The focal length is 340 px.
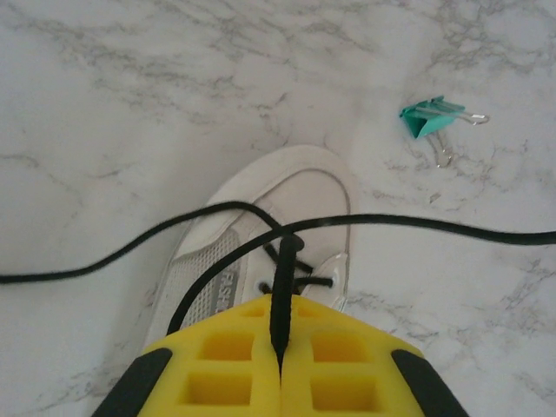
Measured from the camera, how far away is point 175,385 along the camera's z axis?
0.055 meters

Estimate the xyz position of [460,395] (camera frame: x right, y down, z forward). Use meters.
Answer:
(0.136, 0.139, 0.249)

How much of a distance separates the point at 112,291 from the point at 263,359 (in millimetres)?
142

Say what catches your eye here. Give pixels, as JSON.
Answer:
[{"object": "sneaker", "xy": [294, 187]}, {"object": "black lace", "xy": [281, 287]}]

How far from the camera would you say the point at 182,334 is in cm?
7.1

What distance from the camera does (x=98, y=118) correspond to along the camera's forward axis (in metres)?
0.190

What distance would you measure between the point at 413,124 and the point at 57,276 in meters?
0.267

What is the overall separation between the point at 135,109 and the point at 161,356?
0.568ft

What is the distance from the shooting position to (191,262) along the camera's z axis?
0.177 meters

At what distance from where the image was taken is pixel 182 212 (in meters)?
0.198

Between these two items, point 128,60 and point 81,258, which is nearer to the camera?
point 81,258

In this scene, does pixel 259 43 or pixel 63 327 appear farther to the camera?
pixel 259 43

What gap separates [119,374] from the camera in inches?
6.67

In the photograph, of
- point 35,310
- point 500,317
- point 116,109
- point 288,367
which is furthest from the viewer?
point 500,317

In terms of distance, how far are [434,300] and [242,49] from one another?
0.233 m

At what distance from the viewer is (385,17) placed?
30.2cm

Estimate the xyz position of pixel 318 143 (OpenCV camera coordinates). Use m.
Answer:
(0.030, -0.046, 0.245)

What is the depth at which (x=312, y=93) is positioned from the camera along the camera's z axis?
0.829ft
